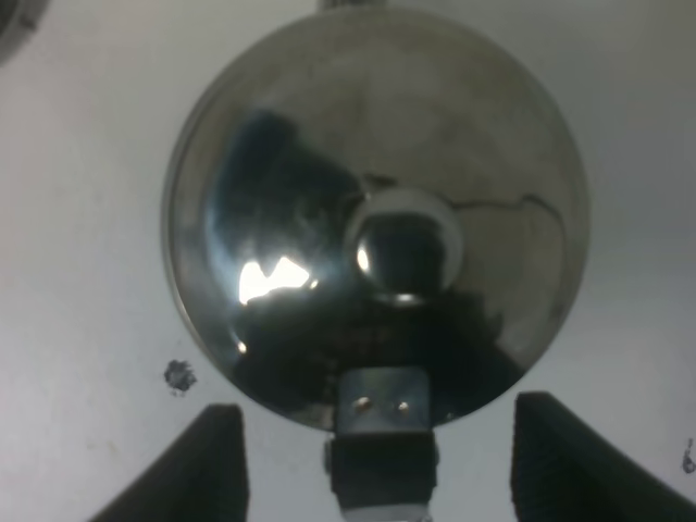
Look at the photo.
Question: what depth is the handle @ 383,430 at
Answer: 11 cm

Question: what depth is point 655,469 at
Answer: 22 cm

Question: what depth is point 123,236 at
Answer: 20 cm

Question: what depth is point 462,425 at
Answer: 21 cm

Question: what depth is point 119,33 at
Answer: 19 cm

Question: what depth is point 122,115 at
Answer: 19 cm

